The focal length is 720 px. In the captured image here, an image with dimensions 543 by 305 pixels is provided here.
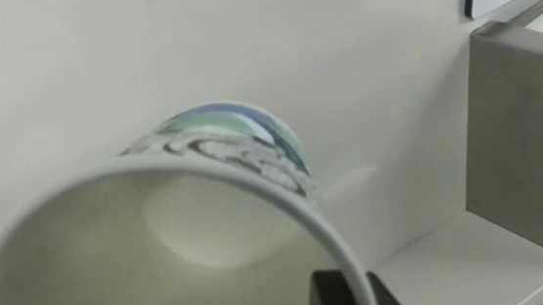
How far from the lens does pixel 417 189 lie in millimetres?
567

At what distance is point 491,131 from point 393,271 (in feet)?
0.43

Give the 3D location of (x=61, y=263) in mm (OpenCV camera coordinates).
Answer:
(-55, 29, 184)

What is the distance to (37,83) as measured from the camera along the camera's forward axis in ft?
1.08

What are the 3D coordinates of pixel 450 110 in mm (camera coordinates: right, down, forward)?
(133, -30, 552)

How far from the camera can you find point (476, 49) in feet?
1.75

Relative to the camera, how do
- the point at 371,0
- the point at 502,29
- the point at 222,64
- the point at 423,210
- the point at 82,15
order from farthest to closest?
the point at 423,210 → the point at 502,29 → the point at 371,0 → the point at 222,64 → the point at 82,15

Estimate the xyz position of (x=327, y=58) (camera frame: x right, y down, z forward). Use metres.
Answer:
(0.033, -0.056, 0.444)

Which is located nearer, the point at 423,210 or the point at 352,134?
the point at 352,134

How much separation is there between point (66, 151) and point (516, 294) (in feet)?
1.16

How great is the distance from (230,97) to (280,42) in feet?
0.14

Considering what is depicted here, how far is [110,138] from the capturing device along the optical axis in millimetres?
364

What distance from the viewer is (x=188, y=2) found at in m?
0.37

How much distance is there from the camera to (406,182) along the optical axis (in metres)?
0.55

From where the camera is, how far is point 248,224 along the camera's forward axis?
222 millimetres

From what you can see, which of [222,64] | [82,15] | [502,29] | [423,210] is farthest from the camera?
[423,210]

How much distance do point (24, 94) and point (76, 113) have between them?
0.03 m

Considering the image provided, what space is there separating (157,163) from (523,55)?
1.366ft

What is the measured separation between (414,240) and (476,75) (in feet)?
0.46

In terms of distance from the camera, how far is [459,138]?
0.58 m

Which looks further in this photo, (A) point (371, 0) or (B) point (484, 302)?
(B) point (484, 302)

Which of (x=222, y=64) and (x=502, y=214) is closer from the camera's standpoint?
(x=222, y=64)

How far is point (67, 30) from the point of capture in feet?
1.08
